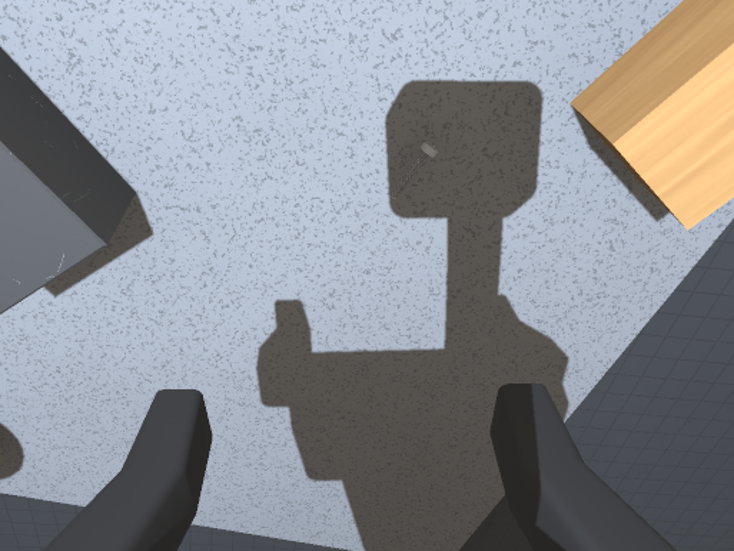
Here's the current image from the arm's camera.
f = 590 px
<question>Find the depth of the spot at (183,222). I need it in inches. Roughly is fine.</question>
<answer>Roughly 9 in from the viewpoint.</answer>
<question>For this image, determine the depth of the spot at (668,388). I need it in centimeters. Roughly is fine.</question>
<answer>29 cm, roughly.</answer>
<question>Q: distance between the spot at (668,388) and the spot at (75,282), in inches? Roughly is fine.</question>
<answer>Somewhere around 11 in.</answer>
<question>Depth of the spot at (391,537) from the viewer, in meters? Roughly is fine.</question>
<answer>That's 0.34 m.</answer>
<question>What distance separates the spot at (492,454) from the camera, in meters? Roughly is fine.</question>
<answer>0.30 m, roughly.</answer>
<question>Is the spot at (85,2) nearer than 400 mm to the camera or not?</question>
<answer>yes</answer>
